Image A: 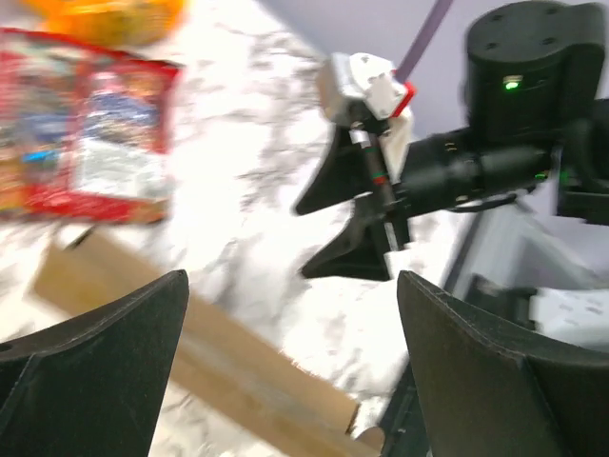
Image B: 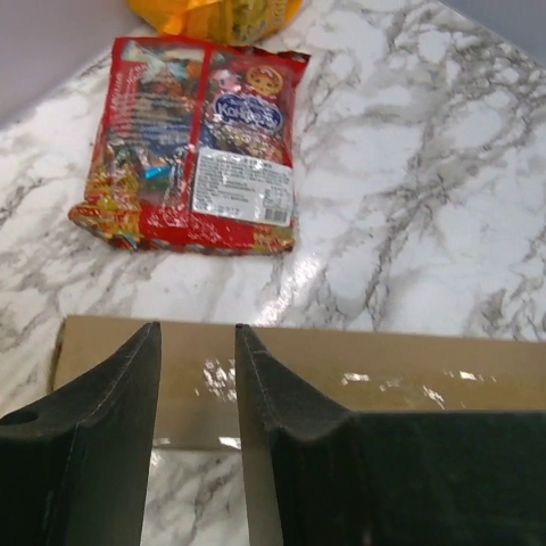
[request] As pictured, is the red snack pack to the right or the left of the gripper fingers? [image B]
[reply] left
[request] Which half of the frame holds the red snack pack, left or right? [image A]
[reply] left
